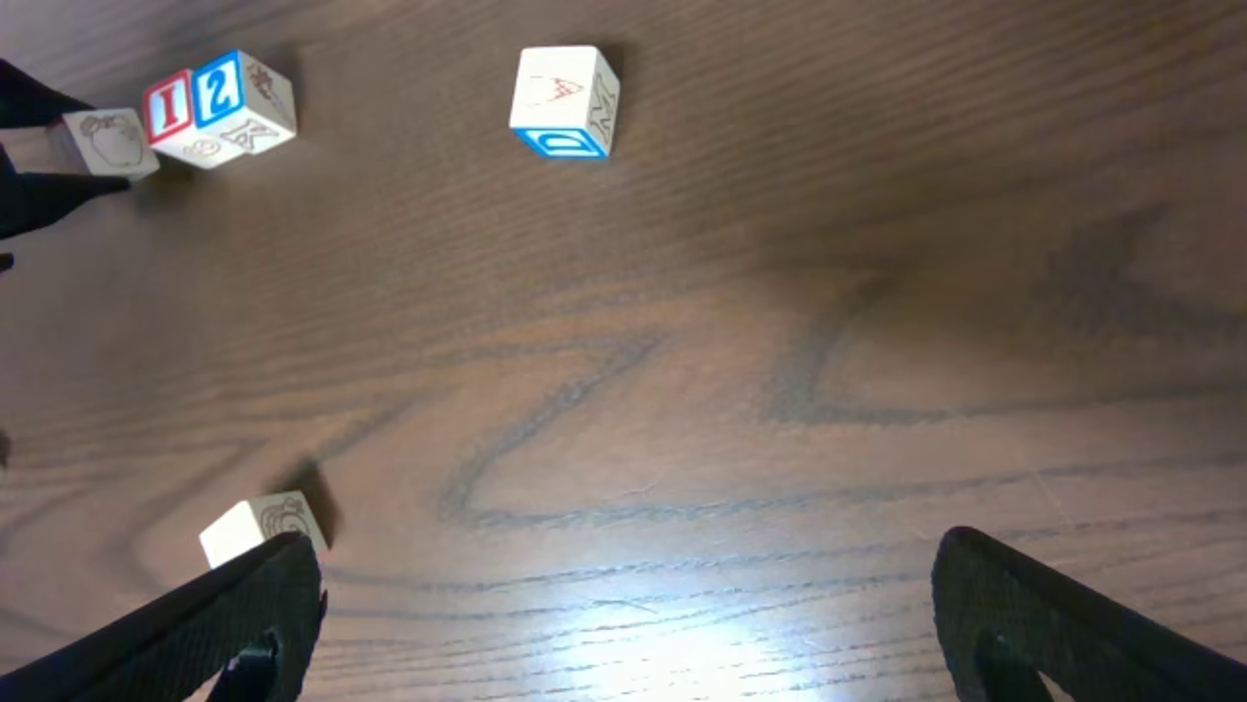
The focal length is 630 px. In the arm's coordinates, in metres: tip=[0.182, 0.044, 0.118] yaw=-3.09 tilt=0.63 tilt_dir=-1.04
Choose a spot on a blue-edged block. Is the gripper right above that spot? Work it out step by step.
Blue-edged block: at (560, 143)
Going straight down, the gripper lands at: (740, 493)
Gap right in the picture ≈ -0.063 m
Gap up in the picture ≈ 0.127 m
Picture right, in the arm's axes = (cos(yaw), sin(yaw)) = (cos(-3.09), sin(-3.09)) = (-0.999, -0.052)
Picture up, in the arm's axes = (-sin(yaw), cos(yaw)) = (0.052, -0.999)
Move = gap right · picture right + gap up · picture up = -0.063 · (-0.999, -0.052) + 0.127 · (0.052, -0.999) = (0.070, -0.124) m
New position = tip + move = (0.182, 0.044) + (0.070, -0.124) = (0.252, -0.080) m
Length of the move = √(0.070² + (-0.124)²) = 0.142 m
Lined up (within 0.02 m)? 0.142 ≥ 0.02, so no
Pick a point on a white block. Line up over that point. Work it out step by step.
White block: at (566, 106)
Going straight down, the gripper lands at: (740, 493)
Gap right in the picture ≈ -0.055 m
Gap up in the picture ≈ 0.135 m
Picture right, in the arm's axes = (cos(yaw), sin(yaw)) = (cos(-3.09), sin(-3.09)) = (-0.999, -0.052)
Picture up, in the arm's axes = (-sin(yaw), cos(yaw)) = (0.052, -0.999)
Move = gap right · picture right + gap up · picture up = -0.055 · (-0.999, -0.052) + 0.135 · (0.052, -0.999) = (0.062, -0.132) m
New position = tip + move = (0.182, 0.044) + (0.062, -0.132) = (0.244, -0.088) m
Length of the move = √(0.062² + (-0.132)²) = 0.146 m
Lined up to begin with (within 0.02 m)? 0.146 ≥ 0.02, so no
